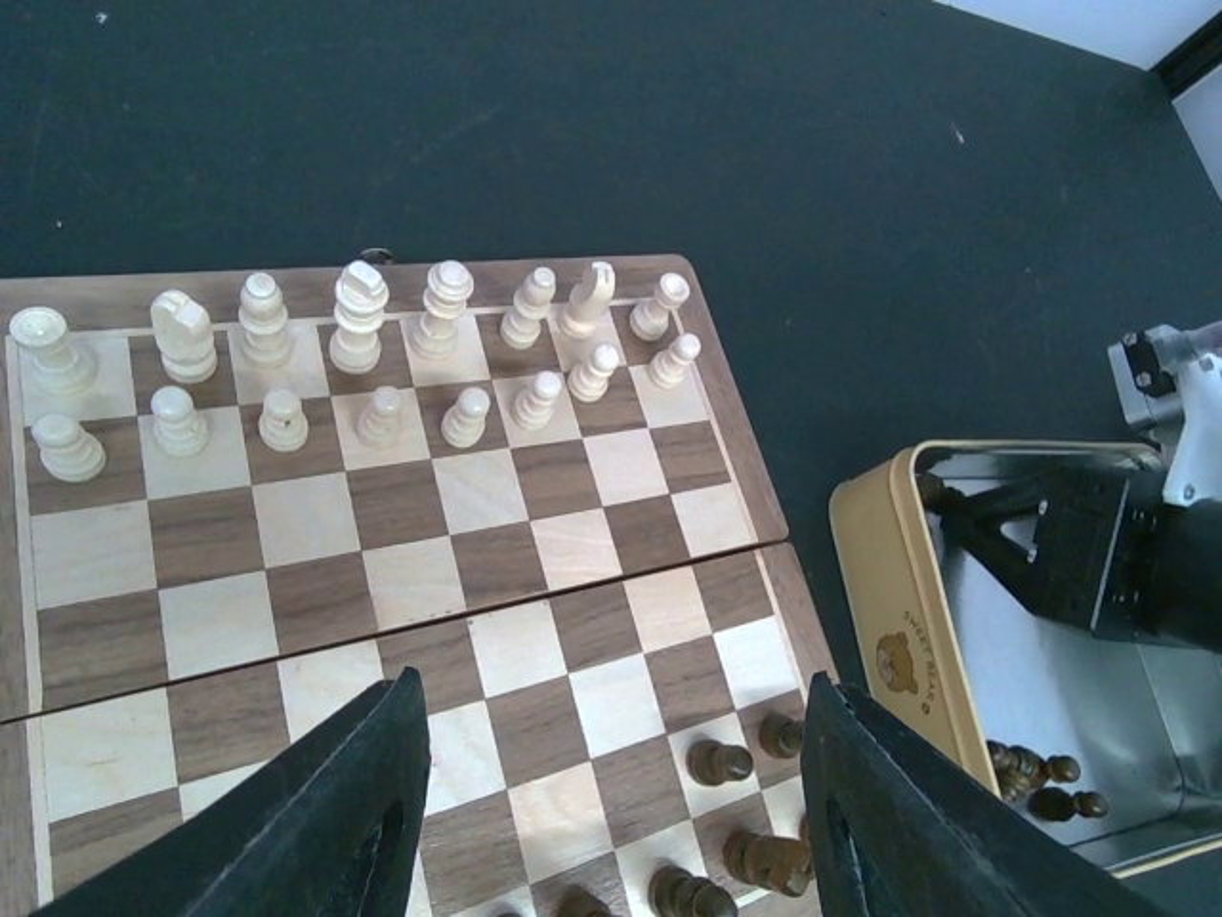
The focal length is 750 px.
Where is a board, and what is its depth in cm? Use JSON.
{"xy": [163, 572], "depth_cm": 23.2}
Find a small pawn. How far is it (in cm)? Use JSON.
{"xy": [73, 457], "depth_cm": 22.4}
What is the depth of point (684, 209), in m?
0.405
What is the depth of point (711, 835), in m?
0.265
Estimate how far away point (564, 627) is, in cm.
27.2
